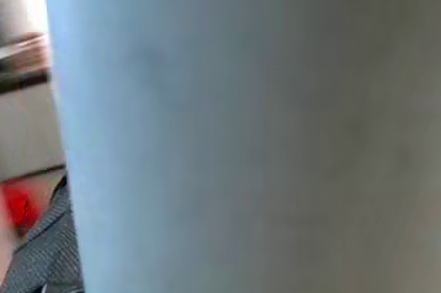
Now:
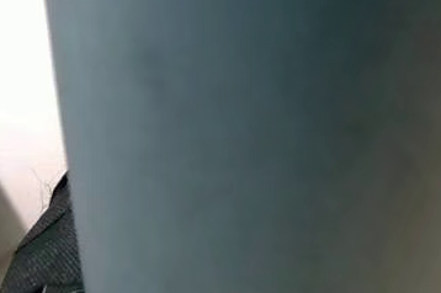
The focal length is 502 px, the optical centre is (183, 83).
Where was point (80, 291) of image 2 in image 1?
on the gripper
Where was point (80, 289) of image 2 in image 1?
on the gripper
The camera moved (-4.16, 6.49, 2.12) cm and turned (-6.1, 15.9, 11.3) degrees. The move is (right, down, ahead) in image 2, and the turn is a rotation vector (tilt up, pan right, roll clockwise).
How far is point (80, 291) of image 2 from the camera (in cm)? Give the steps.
Match in image 1: it moves with the camera, so can't triangulate
Depth ≈ 6.2 cm
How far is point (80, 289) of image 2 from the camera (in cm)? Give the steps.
Match in image 1: it moves with the camera, so can't triangulate
Depth ≈ 6.2 cm
